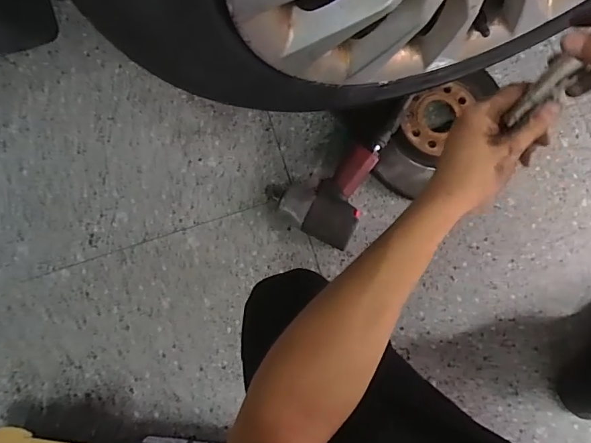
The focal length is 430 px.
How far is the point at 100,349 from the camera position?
2.608ft

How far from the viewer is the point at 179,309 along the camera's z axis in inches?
31.60

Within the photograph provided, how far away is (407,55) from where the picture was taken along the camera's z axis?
1.518 feet

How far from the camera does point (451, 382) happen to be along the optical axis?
746mm

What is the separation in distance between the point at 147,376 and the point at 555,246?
768 mm

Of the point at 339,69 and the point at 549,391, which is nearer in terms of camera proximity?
the point at 339,69

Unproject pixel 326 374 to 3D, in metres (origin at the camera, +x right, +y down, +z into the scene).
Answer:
(0.026, 0.124, 0.359)

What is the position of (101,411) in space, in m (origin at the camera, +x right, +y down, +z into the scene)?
(-0.326, 0.320, 0.784)

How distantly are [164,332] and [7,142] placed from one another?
0.44 metres

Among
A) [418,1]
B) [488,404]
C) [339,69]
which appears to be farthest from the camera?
[488,404]

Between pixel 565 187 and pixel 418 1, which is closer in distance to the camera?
pixel 418 1

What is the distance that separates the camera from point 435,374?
0.76m

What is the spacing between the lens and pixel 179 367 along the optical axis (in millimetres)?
790

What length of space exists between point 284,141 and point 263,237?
0.19m

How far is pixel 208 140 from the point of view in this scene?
0.85 m

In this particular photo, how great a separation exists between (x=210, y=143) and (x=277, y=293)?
0.43 m

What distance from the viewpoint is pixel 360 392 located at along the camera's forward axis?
1.272ft

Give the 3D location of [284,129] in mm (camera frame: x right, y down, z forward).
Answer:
(-20, -180, 837)

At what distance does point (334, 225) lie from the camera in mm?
705

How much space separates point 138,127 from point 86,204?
0.17 m

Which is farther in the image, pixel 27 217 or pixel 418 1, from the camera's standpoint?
pixel 27 217

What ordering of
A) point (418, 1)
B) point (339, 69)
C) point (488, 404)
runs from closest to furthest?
point (418, 1), point (339, 69), point (488, 404)

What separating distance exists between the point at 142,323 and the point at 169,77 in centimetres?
55.2
